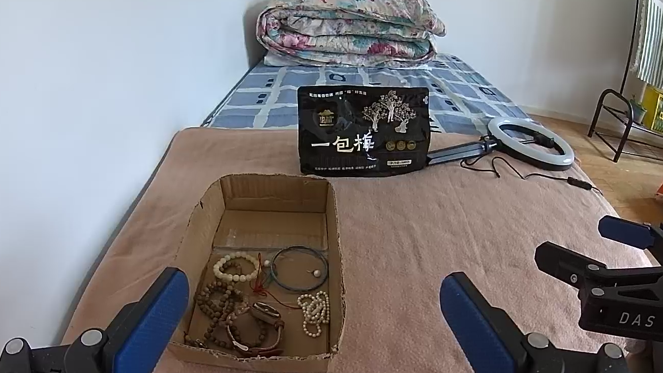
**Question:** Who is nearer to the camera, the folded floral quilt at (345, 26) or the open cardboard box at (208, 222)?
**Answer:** Pretty sure it's the open cardboard box.

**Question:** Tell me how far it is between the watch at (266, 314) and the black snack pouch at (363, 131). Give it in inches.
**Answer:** Around 13.7 in.

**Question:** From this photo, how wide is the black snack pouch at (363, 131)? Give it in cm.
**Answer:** Approximately 15.9 cm.

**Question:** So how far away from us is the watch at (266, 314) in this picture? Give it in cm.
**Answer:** Roughly 30.0 cm from the viewpoint.

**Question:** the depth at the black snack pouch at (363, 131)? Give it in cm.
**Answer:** Approximately 52.9 cm.

